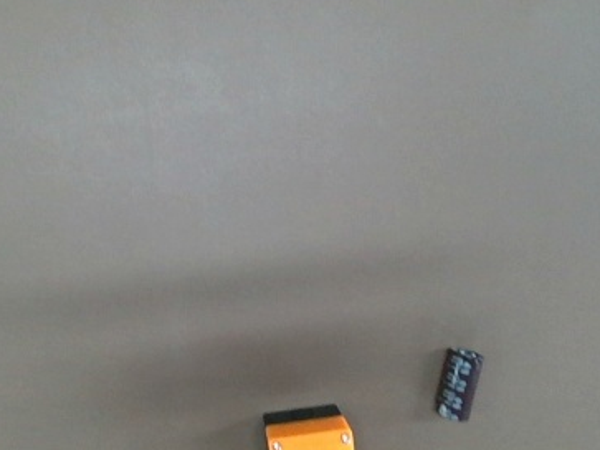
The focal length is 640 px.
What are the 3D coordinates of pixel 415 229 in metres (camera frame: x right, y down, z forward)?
(0.104, 0.004, 0.601)

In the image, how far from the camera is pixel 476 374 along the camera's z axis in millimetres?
592

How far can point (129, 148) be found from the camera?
1.836ft

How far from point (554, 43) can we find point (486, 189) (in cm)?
14.2

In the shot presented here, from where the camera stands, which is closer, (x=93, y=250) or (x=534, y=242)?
(x=93, y=250)

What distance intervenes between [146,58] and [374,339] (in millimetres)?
329

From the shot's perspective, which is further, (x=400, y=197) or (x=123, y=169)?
(x=400, y=197)

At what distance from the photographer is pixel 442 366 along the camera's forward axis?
2.020 feet

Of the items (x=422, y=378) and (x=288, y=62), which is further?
(x=422, y=378)

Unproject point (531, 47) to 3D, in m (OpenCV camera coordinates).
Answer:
(0.205, -0.159, 0.602)

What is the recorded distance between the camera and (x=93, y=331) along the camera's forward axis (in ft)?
1.863

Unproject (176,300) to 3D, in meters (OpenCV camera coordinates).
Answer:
(-0.114, 0.069, 0.576)

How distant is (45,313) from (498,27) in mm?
482

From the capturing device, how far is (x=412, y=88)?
590mm

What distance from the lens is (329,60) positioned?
0.578m

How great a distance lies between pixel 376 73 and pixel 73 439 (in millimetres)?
435

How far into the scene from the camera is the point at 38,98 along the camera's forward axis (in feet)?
1.788

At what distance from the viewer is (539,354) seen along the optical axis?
627 millimetres

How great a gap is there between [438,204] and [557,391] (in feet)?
0.703

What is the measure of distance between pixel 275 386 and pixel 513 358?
0.740ft

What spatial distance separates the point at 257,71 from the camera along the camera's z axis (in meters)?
0.570
